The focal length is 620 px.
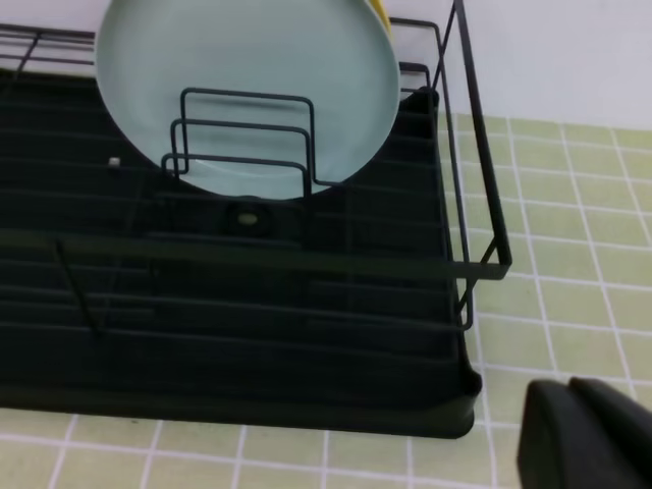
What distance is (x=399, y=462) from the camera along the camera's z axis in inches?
13.85

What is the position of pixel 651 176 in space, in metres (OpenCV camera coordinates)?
(0.289, -0.074, 0.538)

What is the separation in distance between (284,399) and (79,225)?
0.630 feet

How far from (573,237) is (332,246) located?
19.0 cm

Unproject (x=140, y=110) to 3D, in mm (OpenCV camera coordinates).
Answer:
(-118, -103, 422)

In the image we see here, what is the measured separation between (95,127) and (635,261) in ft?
1.411

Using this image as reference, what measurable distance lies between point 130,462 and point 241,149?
0.228 metres

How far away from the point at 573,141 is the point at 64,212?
1.414 feet

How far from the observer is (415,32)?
522 mm

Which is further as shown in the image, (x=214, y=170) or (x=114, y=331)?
(x=214, y=170)

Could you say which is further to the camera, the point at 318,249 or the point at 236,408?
the point at 318,249

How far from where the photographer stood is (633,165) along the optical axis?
0.545 metres

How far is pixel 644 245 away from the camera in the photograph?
1.588 ft

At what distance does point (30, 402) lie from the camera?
0.351 metres

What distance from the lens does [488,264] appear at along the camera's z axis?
288 mm

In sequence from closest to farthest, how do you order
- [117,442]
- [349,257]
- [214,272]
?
[349,257]
[117,442]
[214,272]

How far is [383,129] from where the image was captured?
1.381ft

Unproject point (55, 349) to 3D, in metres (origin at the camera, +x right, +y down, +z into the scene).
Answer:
(-0.154, 0.052, 0.370)

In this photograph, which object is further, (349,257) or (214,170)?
(214,170)

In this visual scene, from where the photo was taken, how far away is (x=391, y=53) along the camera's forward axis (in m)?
0.382

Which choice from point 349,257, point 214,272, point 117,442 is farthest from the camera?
point 214,272

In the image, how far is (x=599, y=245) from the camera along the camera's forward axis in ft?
1.572

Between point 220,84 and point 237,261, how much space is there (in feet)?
0.602
